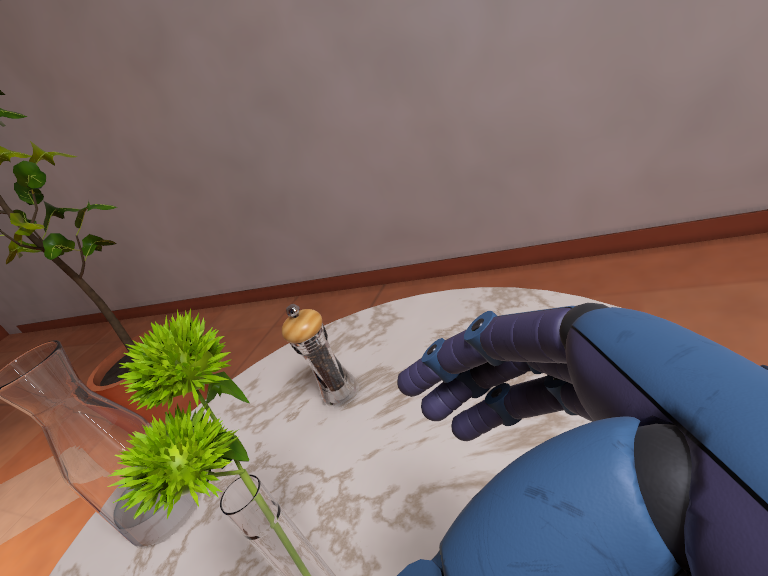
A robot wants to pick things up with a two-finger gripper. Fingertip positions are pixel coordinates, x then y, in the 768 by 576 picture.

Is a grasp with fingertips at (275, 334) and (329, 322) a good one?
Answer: Yes

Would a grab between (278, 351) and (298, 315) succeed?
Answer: Yes

